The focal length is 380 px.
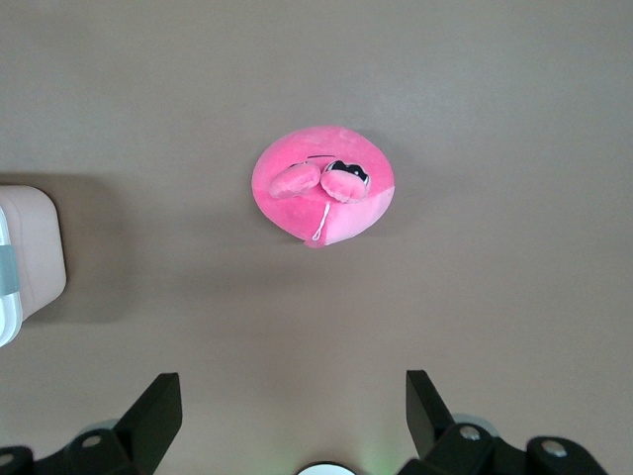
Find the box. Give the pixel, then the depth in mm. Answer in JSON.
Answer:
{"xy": [30, 252], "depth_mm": 544}

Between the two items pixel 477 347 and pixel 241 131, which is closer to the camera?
pixel 241 131

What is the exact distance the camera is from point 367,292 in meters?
0.635

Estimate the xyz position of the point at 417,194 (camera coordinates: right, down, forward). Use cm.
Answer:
(15.4, -6.9, 59.4)

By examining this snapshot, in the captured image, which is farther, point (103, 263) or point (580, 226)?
point (103, 263)

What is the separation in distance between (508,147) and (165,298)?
60.4 cm

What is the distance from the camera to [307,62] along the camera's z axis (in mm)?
558

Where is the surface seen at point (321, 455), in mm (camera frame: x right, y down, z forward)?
(6, 406, 713)

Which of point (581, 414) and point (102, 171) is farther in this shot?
point (581, 414)

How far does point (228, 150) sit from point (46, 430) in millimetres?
650

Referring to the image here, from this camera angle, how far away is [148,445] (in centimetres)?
12.5

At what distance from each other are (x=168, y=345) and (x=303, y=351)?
0.785ft

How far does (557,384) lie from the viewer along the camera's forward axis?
2.150ft

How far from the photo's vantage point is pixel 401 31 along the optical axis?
1.781ft

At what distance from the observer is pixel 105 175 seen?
61.0 cm

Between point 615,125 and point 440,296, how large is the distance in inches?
14.14

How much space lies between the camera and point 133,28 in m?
0.558

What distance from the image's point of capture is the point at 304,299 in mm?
643
